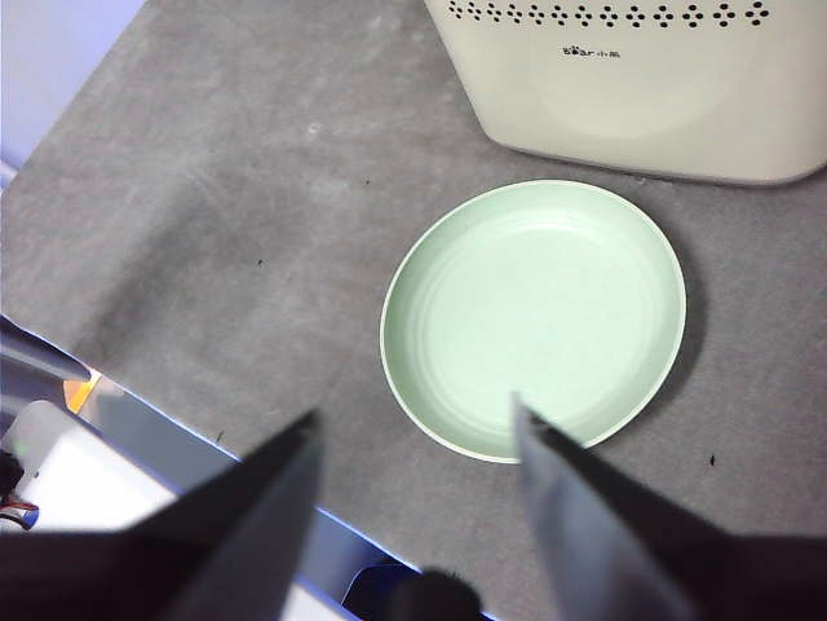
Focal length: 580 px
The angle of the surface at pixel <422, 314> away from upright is 64°.
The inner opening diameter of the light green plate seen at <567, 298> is 18.6 cm.
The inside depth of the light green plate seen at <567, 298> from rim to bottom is 1.8 cm.
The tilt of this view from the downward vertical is 35°.
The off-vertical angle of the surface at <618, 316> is 88°.
